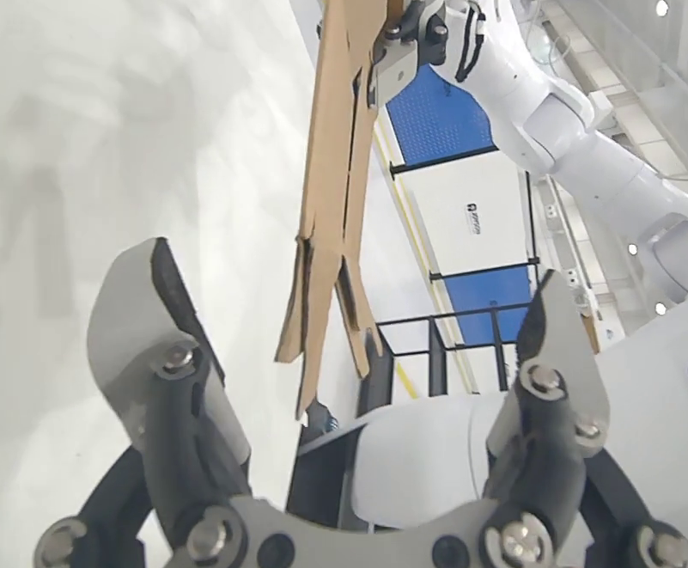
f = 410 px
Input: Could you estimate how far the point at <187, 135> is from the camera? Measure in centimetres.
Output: Its depth is about 33.9 centimetres.
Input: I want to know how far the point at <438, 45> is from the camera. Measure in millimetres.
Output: 249 millimetres from the camera.
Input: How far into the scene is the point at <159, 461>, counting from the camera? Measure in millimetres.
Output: The depth is 71 millimetres.
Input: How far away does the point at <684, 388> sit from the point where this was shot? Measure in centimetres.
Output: 36.5 centimetres from the camera.
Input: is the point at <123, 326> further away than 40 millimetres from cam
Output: Yes
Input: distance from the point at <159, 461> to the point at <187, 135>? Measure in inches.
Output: They're about 12.7 inches apart.
